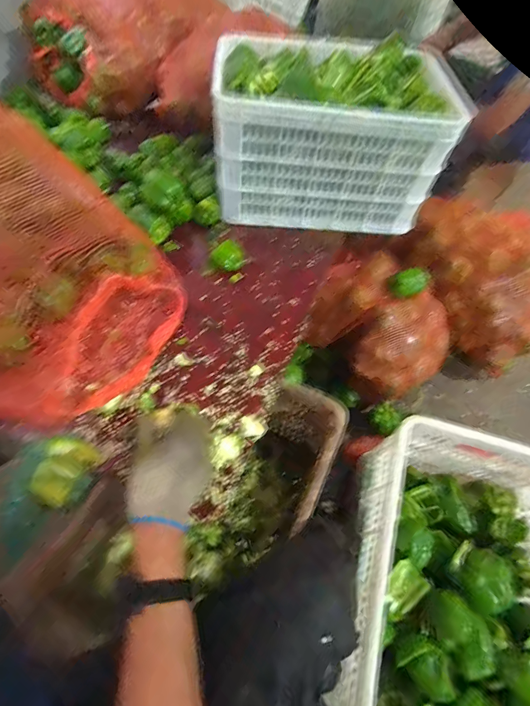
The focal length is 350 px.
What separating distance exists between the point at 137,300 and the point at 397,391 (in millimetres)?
649

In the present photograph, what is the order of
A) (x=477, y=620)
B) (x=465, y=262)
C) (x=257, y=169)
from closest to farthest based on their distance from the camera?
1. (x=477, y=620)
2. (x=257, y=169)
3. (x=465, y=262)

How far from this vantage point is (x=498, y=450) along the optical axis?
670 mm

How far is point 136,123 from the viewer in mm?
1044

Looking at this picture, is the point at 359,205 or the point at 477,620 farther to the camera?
the point at 359,205

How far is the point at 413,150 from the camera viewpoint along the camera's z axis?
2.393 ft

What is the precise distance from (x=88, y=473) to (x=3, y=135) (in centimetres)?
58.1

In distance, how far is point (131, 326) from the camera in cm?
68.1

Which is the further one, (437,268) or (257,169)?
(437,268)

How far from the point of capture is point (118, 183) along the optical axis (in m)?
0.870

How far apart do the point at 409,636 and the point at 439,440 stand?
33.8cm

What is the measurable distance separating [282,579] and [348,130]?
0.932 metres

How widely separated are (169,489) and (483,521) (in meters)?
0.666

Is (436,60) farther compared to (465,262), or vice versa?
(465,262)

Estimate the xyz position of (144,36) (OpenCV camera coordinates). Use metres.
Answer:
(-0.337, -0.885, 0.973)

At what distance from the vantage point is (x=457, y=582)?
0.604 meters

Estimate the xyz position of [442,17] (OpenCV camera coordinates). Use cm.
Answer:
(67.7, -127.8, 132.7)

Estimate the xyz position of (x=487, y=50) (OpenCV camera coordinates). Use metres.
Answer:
(0.728, -0.993, 1.142)

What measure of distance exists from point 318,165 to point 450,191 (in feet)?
2.550

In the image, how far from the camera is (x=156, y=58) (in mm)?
999

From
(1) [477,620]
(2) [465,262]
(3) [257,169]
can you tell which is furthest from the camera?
(2) [465,262]

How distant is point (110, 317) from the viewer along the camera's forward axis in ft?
2.223

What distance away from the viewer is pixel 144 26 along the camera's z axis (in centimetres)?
99.7
